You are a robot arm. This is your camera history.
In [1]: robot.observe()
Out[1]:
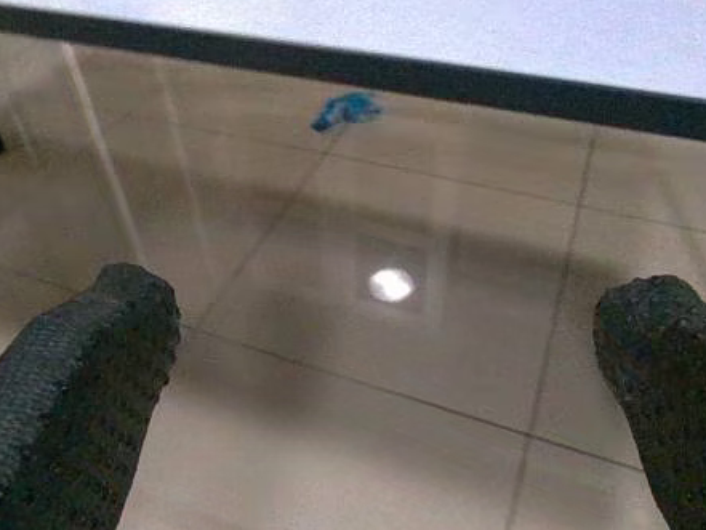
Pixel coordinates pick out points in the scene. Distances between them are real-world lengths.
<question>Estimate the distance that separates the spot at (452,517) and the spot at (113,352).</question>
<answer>850 millimetres</answer>
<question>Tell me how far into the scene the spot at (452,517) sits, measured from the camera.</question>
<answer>851 millimetres</answer>
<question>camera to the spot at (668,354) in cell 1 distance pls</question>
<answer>84 millimetres</answer>
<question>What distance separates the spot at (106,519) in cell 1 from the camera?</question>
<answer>77 millimetres</answer>
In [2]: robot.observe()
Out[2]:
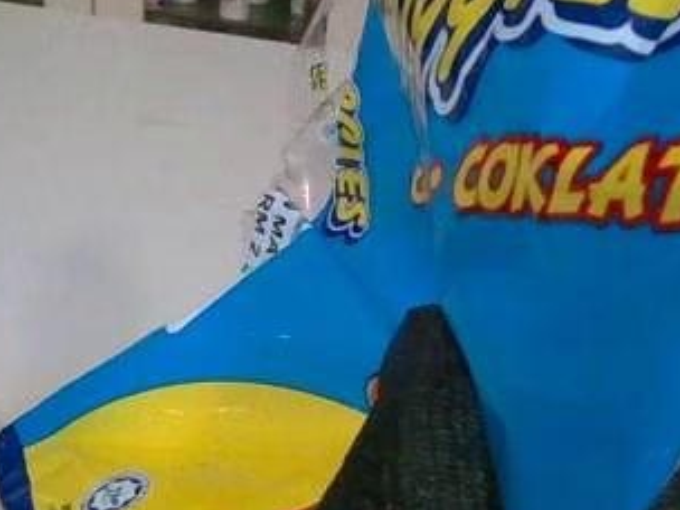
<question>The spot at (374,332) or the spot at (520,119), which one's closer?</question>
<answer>the spot at (520,119)</answer>
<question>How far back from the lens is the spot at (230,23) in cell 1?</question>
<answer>287 millimetres</answer>
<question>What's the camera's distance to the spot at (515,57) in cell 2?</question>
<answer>85 millimetres</answer>
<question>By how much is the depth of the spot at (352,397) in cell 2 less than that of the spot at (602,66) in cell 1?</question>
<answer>123 millimetres</answer>
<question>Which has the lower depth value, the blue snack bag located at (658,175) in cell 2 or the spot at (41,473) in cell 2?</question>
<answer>the blue snack bag located at (658,175) in cell 2</answer>
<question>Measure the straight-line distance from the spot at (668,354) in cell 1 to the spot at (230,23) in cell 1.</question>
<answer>254 millimetres</answer>
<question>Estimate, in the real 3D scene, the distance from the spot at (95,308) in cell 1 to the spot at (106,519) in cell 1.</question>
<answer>25 millimetres</answer>
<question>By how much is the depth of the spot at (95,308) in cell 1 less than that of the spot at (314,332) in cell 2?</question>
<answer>56 millimetres</answer>
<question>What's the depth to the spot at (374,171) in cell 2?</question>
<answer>137 millimetres</answer>
